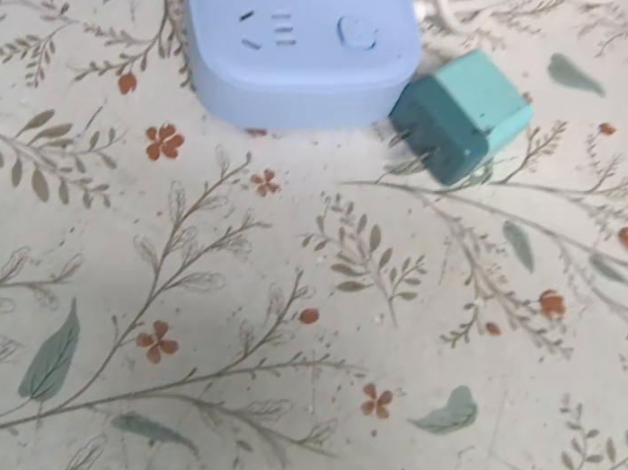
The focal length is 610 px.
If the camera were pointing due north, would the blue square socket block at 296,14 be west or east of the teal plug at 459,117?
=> west
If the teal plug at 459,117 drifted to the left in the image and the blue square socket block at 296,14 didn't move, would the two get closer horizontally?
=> yes
